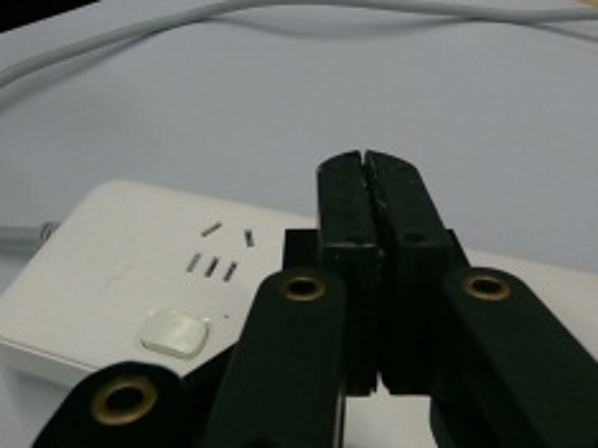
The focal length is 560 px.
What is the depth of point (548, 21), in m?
0.325
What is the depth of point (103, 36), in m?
0.326
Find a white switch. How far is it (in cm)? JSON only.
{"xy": [174, 332], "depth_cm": 15.4}
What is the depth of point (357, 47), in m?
0.322
